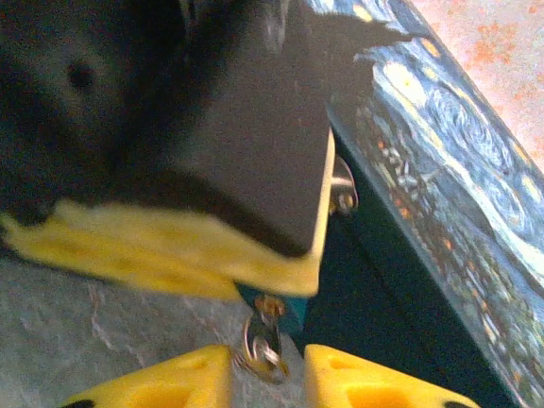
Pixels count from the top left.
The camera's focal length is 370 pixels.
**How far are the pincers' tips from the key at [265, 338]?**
0.8 cm

